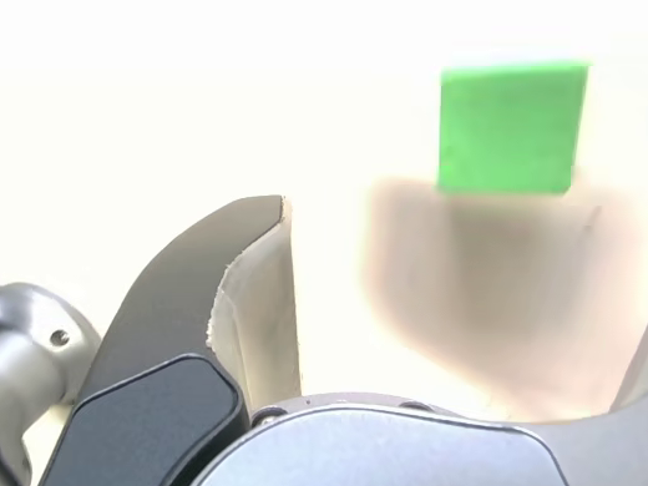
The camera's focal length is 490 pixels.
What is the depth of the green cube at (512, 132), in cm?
15.0
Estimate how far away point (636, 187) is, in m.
0.179
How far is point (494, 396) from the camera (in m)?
0.243
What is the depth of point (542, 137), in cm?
14.5
